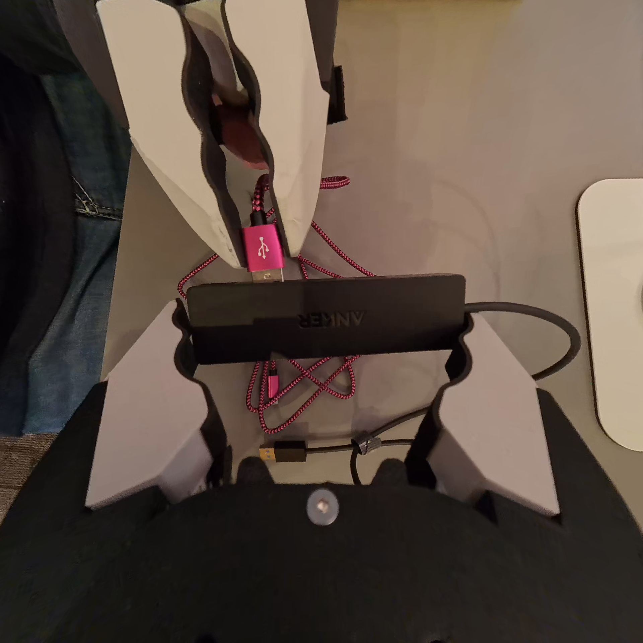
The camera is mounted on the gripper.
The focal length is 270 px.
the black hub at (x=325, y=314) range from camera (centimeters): 10.4
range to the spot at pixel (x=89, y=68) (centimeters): 8.9
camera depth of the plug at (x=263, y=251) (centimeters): 10.2
